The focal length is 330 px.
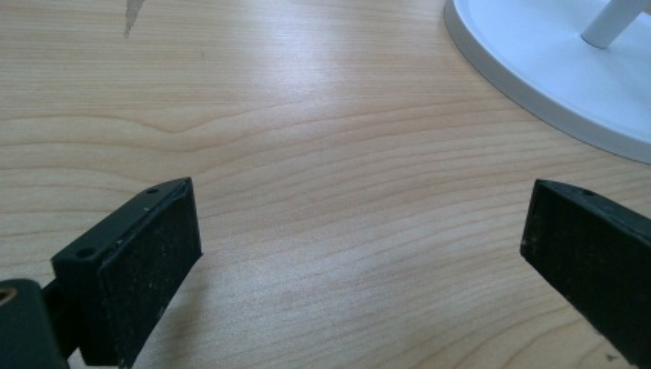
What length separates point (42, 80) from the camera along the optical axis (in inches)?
5.47

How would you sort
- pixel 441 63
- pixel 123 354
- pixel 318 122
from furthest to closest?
pixel 441 63 → pixel 318 122 → pixel 123 354

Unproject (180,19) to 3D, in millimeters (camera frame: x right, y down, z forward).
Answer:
(-79, -89, 179)

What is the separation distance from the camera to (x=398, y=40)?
0.20 m

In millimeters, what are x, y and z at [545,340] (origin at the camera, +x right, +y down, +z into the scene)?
(75, 53, 113)

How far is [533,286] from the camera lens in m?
0.12

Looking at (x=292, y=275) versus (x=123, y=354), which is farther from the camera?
(x=292, y=275)

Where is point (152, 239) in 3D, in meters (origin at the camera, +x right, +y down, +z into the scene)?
(-0.036, 0.011, 0.069)

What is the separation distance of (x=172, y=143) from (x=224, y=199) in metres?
0.03

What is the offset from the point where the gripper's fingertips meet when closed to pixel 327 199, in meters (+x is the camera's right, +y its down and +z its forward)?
(-0.009, 0.004, 0.018)

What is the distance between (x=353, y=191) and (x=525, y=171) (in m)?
0.09

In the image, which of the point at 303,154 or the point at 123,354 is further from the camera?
the point at 303,154

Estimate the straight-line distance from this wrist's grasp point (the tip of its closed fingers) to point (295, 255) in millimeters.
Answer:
30

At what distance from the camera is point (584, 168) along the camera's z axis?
16.9 cm

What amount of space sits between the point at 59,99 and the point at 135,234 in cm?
11.1

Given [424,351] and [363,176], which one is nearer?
[424,351]

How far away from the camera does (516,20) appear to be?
23.0cm

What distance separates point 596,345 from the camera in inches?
4.53

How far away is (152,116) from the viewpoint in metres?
0.14

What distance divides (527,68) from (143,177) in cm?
21.0

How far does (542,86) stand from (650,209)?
3.13 inches

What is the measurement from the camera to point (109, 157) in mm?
124

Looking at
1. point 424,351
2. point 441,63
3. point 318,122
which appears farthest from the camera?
point 441,63

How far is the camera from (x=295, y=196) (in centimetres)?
12.8

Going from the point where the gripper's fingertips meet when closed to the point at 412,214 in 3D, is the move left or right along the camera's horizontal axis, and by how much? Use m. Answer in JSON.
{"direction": "right", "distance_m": 0.025}

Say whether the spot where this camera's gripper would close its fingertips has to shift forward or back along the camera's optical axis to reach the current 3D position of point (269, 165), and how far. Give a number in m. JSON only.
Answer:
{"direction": "forward", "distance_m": 0.023}

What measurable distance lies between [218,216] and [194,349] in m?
0.04
